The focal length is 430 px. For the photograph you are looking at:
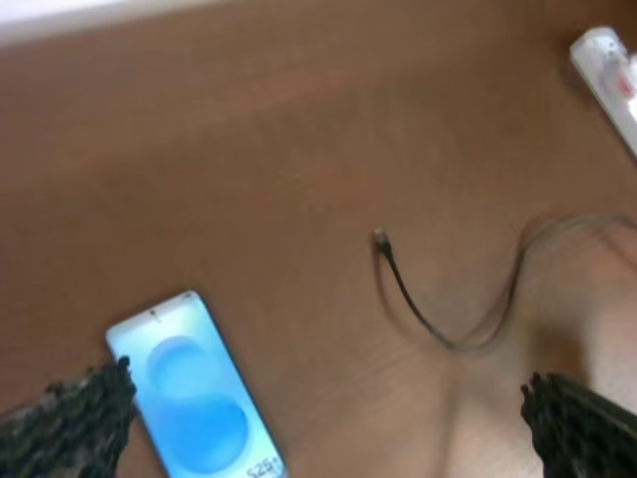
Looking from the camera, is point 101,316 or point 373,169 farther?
point 373,169

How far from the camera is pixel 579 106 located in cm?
52.8

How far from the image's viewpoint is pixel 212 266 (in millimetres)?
376

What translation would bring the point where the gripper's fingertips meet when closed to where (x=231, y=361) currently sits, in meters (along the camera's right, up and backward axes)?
(-0.073, -0.065, -0.256)

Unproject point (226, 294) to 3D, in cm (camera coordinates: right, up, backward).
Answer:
(-7.8, -4.7, -37.0)

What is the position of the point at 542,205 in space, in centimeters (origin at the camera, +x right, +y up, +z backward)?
(24.9, 3.8, -46.6)

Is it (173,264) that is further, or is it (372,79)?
(372,79)

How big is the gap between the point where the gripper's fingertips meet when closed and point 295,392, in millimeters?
277

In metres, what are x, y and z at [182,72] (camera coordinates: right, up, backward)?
(-0.134, 0.164, -0.430)

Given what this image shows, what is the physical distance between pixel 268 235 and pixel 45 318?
185 mm

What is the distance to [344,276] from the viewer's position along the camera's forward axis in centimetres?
39.5

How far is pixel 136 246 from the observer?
368 mm

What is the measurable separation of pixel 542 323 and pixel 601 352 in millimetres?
73

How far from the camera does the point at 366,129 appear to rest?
0.452 meters

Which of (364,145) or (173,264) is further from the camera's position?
(364,145)

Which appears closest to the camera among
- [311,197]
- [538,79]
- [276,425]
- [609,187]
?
[276,425]

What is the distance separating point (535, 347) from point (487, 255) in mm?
100

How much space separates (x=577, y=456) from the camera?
79 mm

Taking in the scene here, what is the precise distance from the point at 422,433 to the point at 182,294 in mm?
235

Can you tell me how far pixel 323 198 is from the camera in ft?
1.366

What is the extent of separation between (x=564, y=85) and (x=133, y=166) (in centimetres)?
51.8

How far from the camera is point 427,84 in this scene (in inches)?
19.25

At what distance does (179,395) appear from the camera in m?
0.336

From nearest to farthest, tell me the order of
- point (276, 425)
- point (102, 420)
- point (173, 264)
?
point (102, 420), point (276, 425), point (173, 264)

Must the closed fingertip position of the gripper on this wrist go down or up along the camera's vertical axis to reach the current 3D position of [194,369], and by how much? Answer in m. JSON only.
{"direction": "down", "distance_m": 0.069}

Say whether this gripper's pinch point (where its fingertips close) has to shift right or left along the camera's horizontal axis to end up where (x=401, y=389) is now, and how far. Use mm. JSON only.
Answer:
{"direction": "right", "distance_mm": 69}

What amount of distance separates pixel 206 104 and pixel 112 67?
0.094 m
